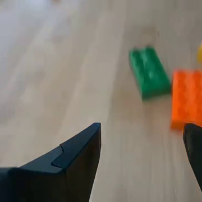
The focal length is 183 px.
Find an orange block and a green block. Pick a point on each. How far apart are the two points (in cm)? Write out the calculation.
Orange block: at (190, 96), depth ≈ 17.6 cm
Green block: at (149, 70), depth ≈ 20.1 cm
Gap across the image ≈ 4.7 cm
Depth gap = 20.1 − 17.6 = 2.5 cm
Distance = √(gap across the image² + depth gap²) = √(4.7² + 2.5²) = 5.3 cm
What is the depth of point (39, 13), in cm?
33.1
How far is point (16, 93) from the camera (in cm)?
22.1
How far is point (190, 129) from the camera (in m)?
0.096
